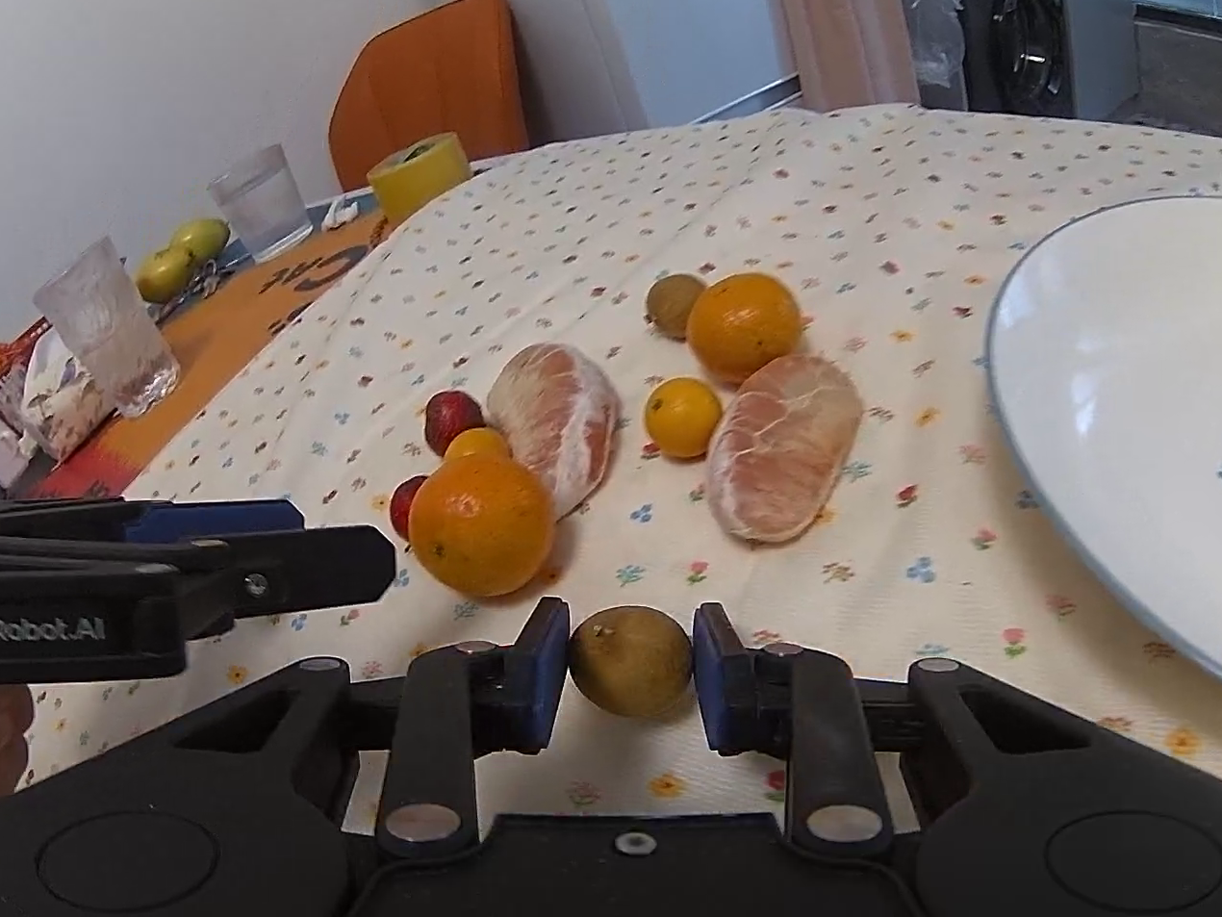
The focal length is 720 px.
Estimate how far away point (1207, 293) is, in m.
0.188
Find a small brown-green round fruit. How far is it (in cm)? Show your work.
Pixel: (630, 662)
Opposite edges: (631, 605), (631, 719)
Size in the image = 719 - 605 = 114 px
True size: about 2.2 cm
Depth = focal length * true size / size in the image = 720 * 2.2 / 114 = 13.9 cm
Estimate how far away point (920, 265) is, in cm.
27.9
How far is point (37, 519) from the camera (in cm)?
15.3
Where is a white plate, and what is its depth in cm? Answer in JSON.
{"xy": [1126, 349], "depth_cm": 19.0}
